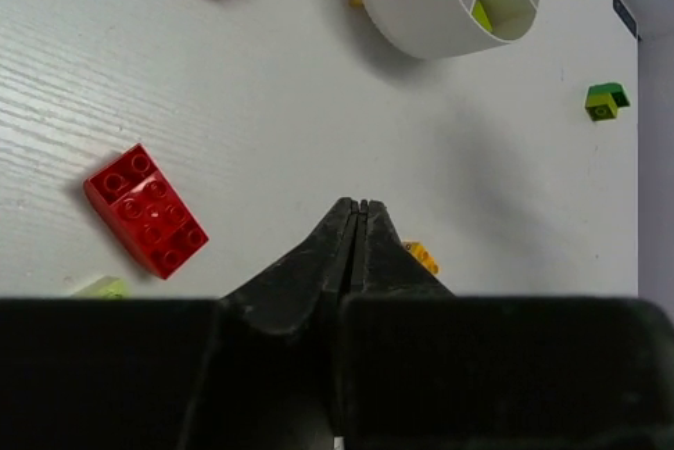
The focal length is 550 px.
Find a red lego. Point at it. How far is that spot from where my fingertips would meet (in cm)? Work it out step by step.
Where the fingertips would meet: at (359, 212), depth ≈ 14.9 cm
Red lego: at (129, 193), depth ≈ 26.3 cm
Ahead = object depth − fingertip depth = 26.3 − 14.9 = 11.4 cm
Right of the fingertips ≈ -11.6 cm
Down from the fingertips ≈ 0.4 cm
Straight-line distance = √(ahead² + right² + down²) = √(11.4² + (-11.6)² + 0.4²) = 16.3 cm
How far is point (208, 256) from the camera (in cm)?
31.1
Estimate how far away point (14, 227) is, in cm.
24.3
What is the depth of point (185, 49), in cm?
31.4
